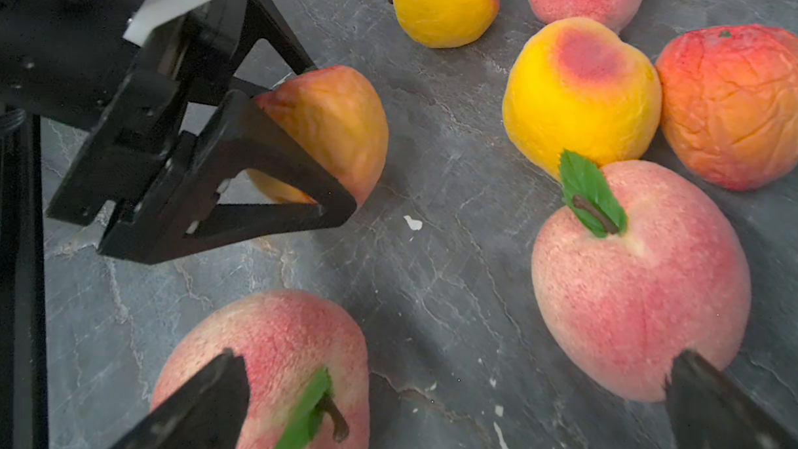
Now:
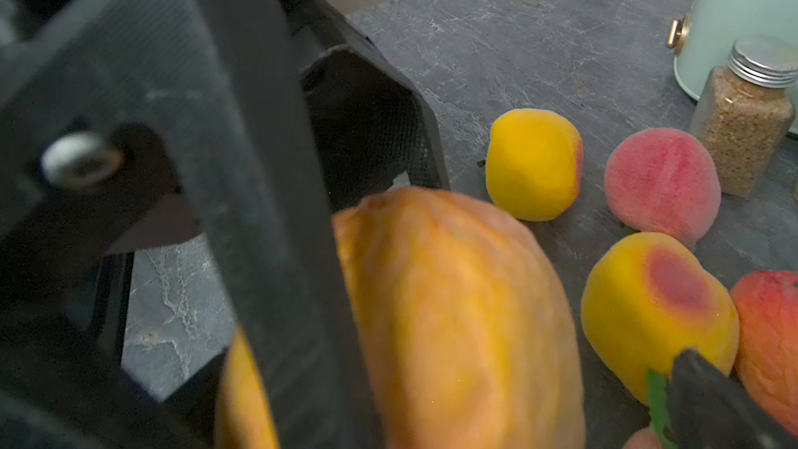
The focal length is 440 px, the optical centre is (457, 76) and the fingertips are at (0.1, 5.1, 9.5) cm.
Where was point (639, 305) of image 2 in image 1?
[550, 91]
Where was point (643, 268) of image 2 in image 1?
[552, 53]
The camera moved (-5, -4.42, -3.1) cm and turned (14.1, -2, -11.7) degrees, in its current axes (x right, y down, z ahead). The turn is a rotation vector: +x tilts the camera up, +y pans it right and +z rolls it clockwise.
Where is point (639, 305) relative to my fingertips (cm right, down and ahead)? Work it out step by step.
Match in image 1: (550, 91)
Lens distortion: small
With the camera's turn undone = (550, 91) rotated by (-14.1, 2, 11.7) degrees = (554, 224)
Disparity in x = 554 − 639 = -85 px
Pixels from centre = 554 − 457 = 97 px
Depth = (focal length × move right − pixels from centre × move ahead) ÷ disparity = (440 × (-5) − 97 × (-3.1)) ÷ (-85) = (-2200 − (-300.7)) ÷ (-85) = -1899.3 ÷ (-85) = 22.3 cm
Right of the camera ≈ 9.3 cm
Down from the camera ≈ 10.9 cm
From the fingertips = (right, down, depth) − fingertips = (9.3, 10.9, 22.3) − (0.1, 5.1, 9.5) = (9.2, 5.8, 12.8) cm
Between the fingers? no
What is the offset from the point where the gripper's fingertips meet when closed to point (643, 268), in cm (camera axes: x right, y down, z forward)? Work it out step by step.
Match in image 1: (552, 53)
Lens distortion: small, but non-square pixels can throw off triangulation
Depth by eye ≈ 23.0 cm
Right of the camera ≈ 9.7 cm
Down from the camera ≈ 9.4 cm
From the fingertips = (right, down, depth) − fingertips = (9.7, 9.4, 23.0) − (0.1, 5.1, 9.5) = (9.6, 4.3, 13.5) cm
Between the fingers? no
